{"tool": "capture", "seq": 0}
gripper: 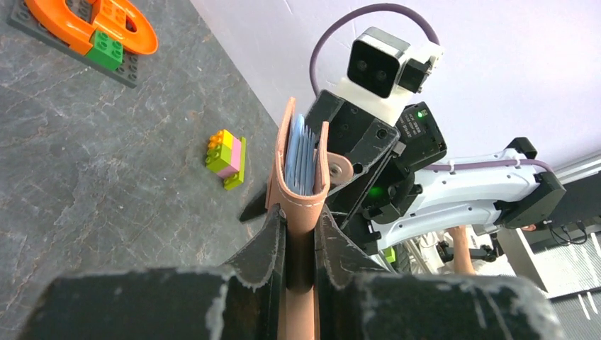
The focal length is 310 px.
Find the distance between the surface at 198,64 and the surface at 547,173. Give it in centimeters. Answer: roughly 57.9 cm
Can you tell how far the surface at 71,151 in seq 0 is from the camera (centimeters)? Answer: roughly 29.4 cm
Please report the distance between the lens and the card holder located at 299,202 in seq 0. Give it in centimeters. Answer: roughly 10.4 cm
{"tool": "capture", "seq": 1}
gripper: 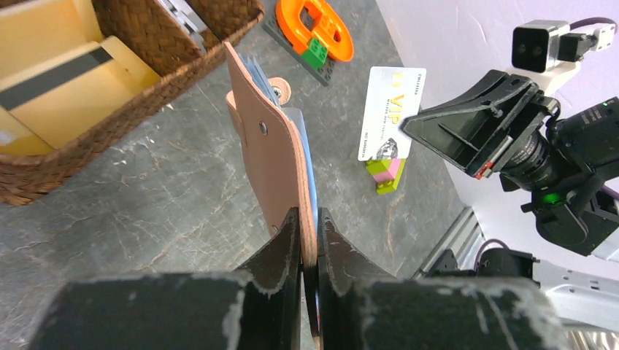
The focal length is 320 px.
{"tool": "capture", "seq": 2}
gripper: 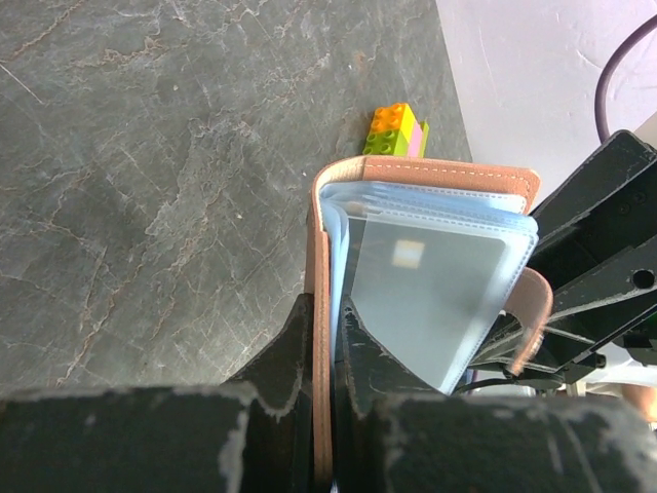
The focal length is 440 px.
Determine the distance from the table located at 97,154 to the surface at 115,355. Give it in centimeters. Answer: roughly 8.7 cm
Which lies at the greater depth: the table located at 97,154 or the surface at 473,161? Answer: the surface at 473,161
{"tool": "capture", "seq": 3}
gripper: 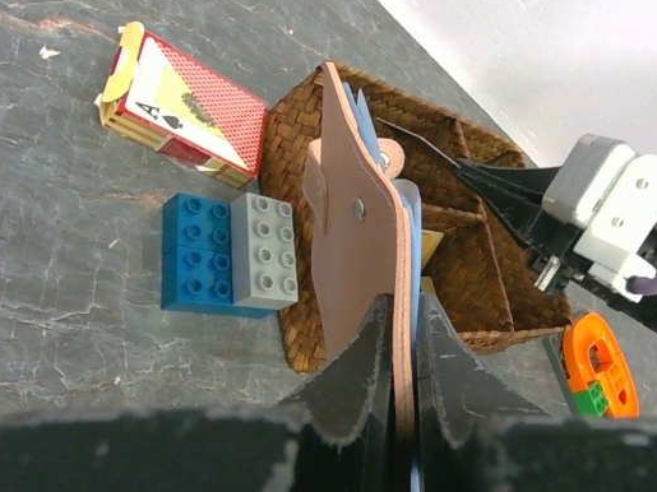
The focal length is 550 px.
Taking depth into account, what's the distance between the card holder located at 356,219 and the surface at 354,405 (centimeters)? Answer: roughly 8.8 cm
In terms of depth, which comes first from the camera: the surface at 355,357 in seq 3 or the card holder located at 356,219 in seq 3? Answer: the surface at 355,357 in seq 3
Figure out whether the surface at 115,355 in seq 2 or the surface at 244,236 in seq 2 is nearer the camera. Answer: the surface at 115,355 in seq 2
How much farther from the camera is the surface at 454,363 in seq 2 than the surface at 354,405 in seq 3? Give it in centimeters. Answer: 9.4 cm
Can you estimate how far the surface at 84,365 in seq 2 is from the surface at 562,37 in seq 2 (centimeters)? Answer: roughly 62.5 cm
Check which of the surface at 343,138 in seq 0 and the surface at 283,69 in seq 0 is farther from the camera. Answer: the surface at 283,69 in seq 0
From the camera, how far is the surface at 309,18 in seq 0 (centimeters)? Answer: roughly 65.7 cm
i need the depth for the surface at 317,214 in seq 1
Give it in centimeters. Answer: roughly 12.9 cm
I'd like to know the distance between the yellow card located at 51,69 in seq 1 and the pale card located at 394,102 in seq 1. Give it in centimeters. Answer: roughly 26.6 cm
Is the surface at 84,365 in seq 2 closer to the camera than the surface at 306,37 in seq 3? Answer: yes
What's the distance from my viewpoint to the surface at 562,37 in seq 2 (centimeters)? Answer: roughly 55.2 cm
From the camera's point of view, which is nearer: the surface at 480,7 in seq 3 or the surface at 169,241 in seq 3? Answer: the surface at 169,241 in seq 3
